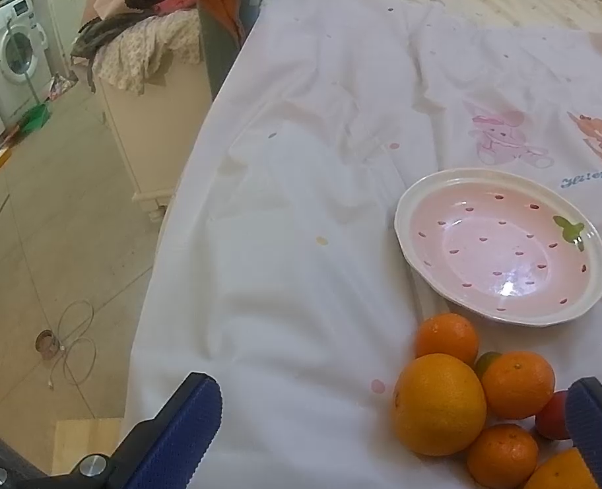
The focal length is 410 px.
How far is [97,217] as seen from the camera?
1264 mm

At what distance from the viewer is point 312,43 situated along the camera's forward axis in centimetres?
57.6

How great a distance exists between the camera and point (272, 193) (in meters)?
0.38

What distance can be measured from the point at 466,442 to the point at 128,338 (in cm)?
89.6

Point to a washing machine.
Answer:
(17, 51)

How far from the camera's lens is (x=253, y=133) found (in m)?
0.46

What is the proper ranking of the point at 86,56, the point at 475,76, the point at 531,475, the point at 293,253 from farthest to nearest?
the point at 86,56 > the point at 475,76 > the point at 293,253 > the point at 531,475

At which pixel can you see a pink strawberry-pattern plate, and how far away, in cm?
(588, 295), 26.8 cm

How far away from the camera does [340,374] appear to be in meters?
0.25

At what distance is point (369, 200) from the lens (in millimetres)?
373

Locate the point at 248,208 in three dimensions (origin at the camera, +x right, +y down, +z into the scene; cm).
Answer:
(-4.9, -3.3, 37.3)

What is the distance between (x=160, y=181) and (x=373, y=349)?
901 mm

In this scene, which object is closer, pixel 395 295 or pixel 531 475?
pixel 531 475

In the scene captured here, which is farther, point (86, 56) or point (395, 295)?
point (86, 56)

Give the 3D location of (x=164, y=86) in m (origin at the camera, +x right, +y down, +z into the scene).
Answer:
(-0.315, -0.342, 0.816)

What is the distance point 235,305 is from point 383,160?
0.749 feet

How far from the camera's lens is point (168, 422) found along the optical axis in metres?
0.09

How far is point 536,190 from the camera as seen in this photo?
366mm

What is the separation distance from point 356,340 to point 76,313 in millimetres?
992
